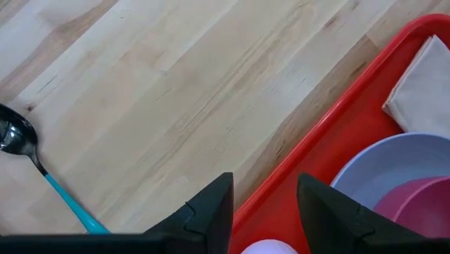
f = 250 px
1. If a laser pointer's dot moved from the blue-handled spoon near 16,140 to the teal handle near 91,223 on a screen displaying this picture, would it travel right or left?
right
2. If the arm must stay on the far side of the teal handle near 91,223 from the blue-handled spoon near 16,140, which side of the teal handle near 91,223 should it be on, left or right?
right
